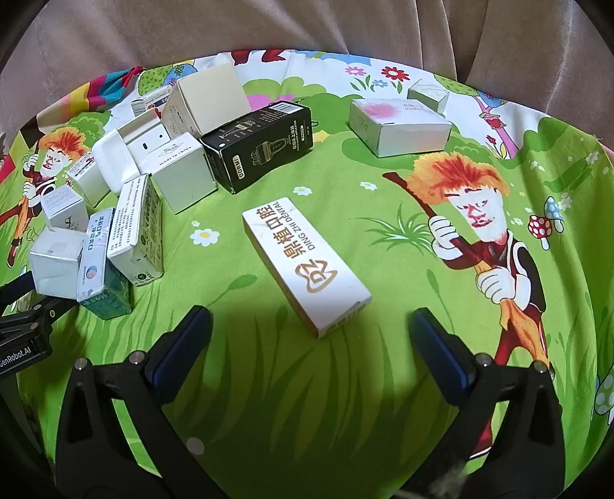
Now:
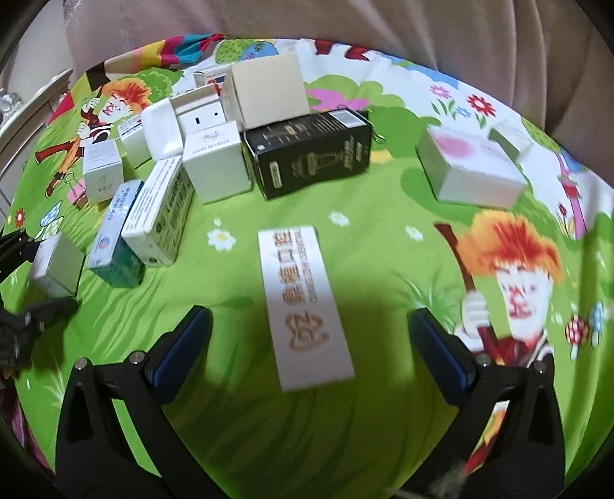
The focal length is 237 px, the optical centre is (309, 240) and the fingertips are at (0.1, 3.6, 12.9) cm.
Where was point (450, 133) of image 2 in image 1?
[373, 102]
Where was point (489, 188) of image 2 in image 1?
[419, 136]
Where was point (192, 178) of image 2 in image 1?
[162, 190]
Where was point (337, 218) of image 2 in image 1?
[301, 191]
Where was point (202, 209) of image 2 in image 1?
[176, 218]
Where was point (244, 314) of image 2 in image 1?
[250, 290]
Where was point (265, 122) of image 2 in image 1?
[216, 126]
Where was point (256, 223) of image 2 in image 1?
[233, 213]
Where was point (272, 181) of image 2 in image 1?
[237, 174]
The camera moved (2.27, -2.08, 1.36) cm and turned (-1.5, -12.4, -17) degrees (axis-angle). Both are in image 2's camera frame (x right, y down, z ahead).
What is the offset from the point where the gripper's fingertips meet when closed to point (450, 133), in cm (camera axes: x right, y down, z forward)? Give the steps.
In image 1: (373, 102)
Lens distortion: too large to triangulate
Estimated depth ≈ 16.2 cm
Right of the camera ≈ 12.1 cm
Down from the camera ≈ -9.2 cm
From the fingertips = (right, down, depth) − fingertips = (12.1, -9.2, 16.2) − (0.1, 3.6, 12.9) = (12.0, -12.8, 3.3) cm
Between the fingers? no
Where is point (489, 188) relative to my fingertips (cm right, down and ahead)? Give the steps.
In image 1: (419, 136)
Lens distortion: too large to triangulate
Estimated depth ≈ 14.2 cm
Right of the camera ≈ 14.0 cm
Down from the camera ≈ -4.1 cm
From the fingertips = (right, down, depth) − fingertips = (14.0, -4.1, 14.2) − (0.1, 3.6, 12.9) = (13.9, -7.7, 1.3) cm
Between the fingers? no
